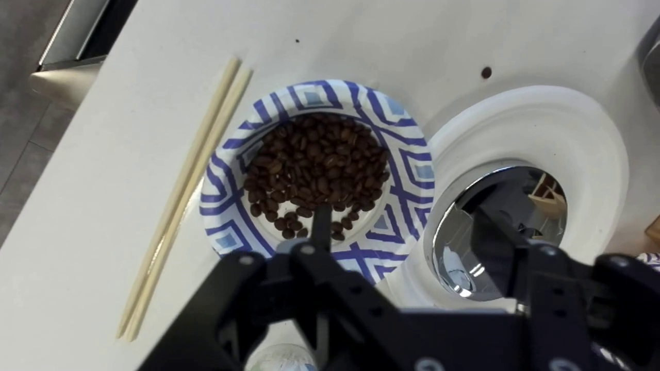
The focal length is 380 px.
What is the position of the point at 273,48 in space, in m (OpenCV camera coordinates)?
(-0.037, -0.087, 0.237)

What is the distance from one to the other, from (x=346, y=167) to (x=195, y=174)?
101 mm

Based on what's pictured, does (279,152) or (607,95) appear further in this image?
(607,95)

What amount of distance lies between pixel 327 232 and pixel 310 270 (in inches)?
1.05

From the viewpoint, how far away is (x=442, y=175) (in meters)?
0.297

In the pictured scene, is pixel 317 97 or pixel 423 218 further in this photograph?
pixel 423 218

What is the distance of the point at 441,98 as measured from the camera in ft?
0.897

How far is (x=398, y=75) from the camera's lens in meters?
0.261

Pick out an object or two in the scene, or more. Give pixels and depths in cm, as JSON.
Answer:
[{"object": "bowl", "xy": [409, 170], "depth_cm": 25.4}, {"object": "white plate", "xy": [541, 111], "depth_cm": 27.9}]

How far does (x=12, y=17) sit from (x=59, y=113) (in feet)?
0.753

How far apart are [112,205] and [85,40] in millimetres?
114

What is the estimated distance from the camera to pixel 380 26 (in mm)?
247

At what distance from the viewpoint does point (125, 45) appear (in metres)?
0.220

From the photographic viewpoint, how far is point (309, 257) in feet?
0.384

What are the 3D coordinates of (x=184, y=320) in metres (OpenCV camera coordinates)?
(-0.035, 0.032, 0.089)

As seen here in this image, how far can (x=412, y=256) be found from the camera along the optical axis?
1.048 feet

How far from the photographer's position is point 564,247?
348 mm

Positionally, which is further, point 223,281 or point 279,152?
point 279,152
